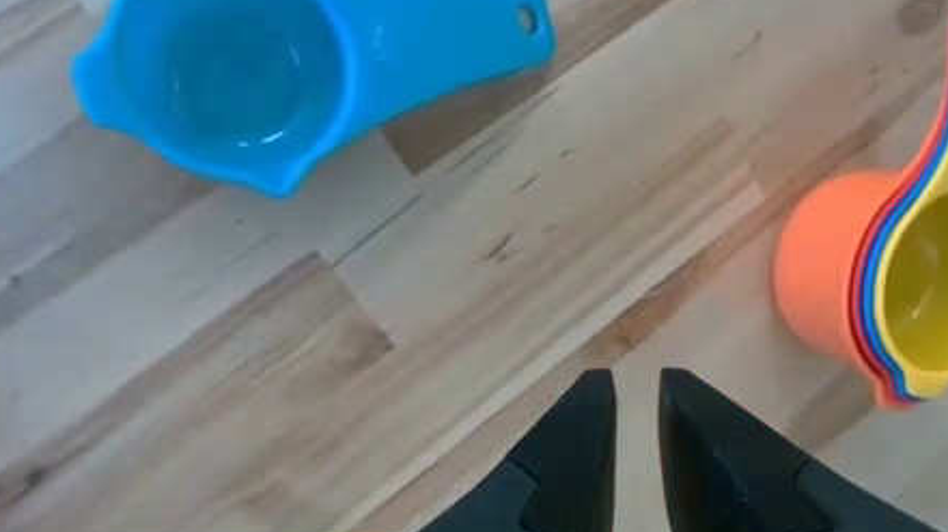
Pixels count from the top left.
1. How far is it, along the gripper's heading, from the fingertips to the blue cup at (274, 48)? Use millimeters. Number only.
121
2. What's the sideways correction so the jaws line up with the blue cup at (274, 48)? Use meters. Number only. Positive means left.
0.10
